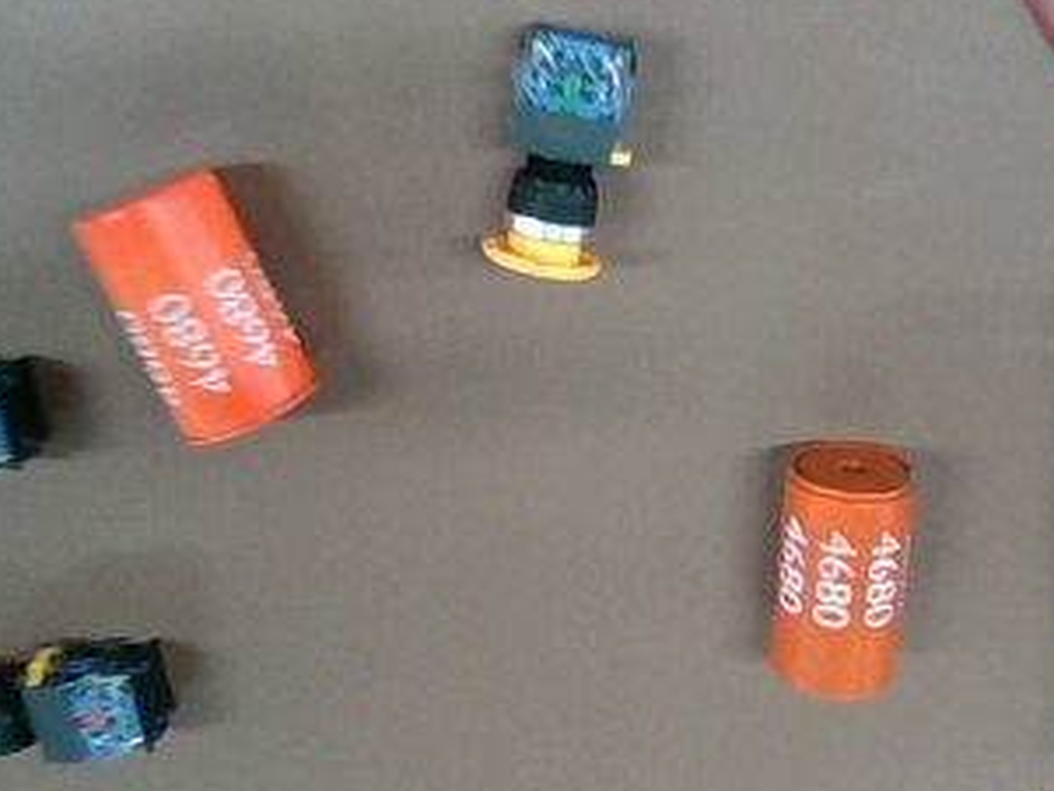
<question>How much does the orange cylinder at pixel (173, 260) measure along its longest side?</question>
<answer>8.0 cm.</answer>
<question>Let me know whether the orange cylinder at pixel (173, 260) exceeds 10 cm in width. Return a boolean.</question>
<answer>False</answer>
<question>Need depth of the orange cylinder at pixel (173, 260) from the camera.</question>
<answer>42.1 cm.</answer>
